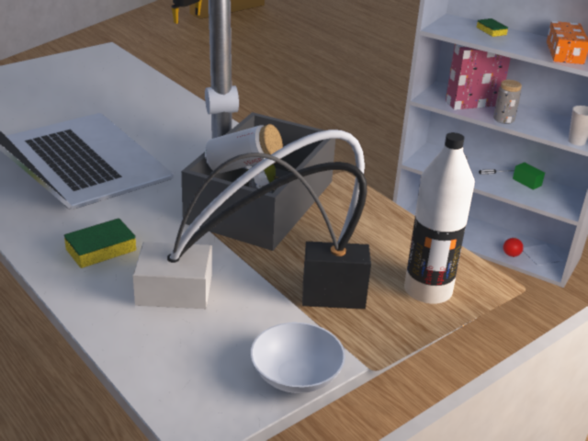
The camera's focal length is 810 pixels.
| depth at point 73,63 | 2.26 m |
| point 241,165 observed depth | 1.58 m |
| viewer distance to the jar at pixel 241,145 | 1.55 m |
| the bowl at pixel 298,356 depth (from camera) | 1.31 m |
| the sponge at pixel 100,243 z-depth | 1.49 m |
